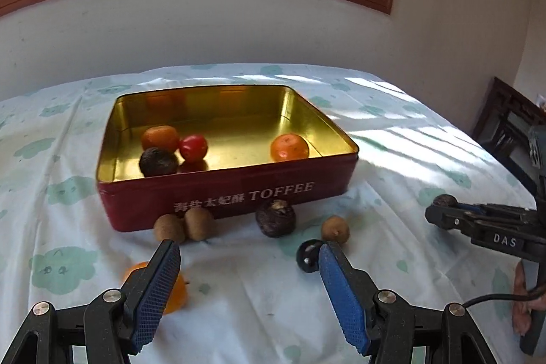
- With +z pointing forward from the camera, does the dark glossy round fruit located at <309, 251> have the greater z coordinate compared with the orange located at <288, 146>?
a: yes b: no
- b
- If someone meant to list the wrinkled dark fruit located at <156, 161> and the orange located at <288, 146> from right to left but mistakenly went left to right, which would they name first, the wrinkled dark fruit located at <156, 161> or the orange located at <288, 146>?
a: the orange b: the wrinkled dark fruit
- b
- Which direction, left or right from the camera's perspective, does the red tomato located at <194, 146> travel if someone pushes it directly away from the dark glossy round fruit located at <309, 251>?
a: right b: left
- b
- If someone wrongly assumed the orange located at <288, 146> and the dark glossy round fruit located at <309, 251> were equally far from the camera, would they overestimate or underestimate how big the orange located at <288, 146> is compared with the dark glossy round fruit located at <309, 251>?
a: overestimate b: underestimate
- b
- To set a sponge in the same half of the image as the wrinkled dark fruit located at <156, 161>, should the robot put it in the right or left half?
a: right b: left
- b
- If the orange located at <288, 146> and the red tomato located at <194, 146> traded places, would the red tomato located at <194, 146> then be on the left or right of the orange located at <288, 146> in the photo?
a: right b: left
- a
